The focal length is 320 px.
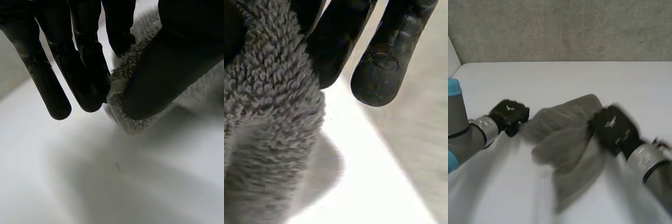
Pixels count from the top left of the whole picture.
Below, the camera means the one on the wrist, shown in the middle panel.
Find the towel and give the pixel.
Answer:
(254, 122)

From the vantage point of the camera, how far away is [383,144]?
693 mm

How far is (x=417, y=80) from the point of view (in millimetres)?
696

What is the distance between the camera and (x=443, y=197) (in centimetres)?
66.1

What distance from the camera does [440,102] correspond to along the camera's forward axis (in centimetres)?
67.6

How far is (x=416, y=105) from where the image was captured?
2.274 ft

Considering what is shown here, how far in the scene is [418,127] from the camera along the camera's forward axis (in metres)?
0.689

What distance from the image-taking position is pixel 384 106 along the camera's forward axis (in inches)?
28.42

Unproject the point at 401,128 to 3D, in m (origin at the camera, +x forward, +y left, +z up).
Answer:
(0.703, -0.134, -0.034)

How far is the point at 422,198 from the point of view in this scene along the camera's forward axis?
680 millimetres

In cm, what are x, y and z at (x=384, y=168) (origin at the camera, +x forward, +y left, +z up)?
(59.2, -8.4, -10.1)
